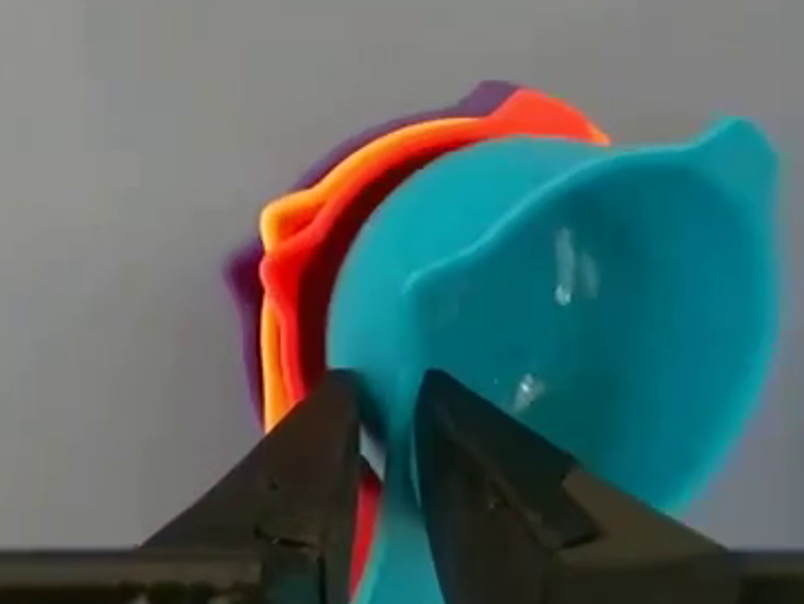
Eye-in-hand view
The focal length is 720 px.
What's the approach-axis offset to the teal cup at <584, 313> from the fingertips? 0.8 inches
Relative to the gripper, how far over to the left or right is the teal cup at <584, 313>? Right by 1.4 inches
